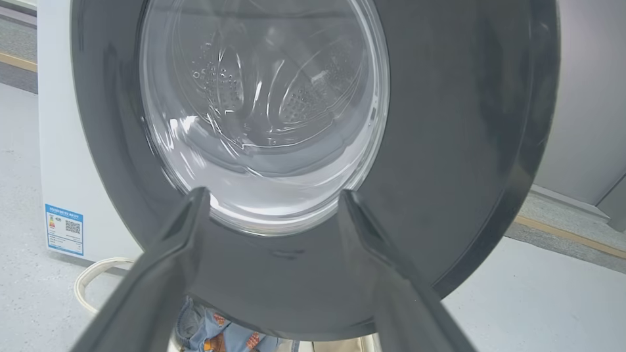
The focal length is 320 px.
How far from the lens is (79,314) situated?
0.531 meters

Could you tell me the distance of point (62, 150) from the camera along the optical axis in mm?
439

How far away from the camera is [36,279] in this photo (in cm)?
54.6

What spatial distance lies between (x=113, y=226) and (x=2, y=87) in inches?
38.91

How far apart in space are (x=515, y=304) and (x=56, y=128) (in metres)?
1.218

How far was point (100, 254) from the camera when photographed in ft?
1.893

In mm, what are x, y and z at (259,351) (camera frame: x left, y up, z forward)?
(72, -232, 428)

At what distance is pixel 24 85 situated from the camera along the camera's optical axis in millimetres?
1076

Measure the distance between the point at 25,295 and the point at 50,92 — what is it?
38.5cm

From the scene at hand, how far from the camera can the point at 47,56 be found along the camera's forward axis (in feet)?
1.157

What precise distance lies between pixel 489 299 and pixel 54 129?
1130mm

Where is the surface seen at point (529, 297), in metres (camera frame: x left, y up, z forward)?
(-0.676, -0.380, 1.068)

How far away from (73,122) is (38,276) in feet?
1.135

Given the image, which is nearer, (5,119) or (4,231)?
(4,231)

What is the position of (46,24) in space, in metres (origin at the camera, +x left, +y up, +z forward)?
(0.306, 0.174, 0.330)

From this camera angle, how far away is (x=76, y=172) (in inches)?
18.30

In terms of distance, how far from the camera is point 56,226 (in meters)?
0.530

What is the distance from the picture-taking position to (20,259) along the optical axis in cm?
56.2

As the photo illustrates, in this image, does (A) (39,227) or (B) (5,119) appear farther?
(B) (5,119)

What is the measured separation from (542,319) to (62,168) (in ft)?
4.158
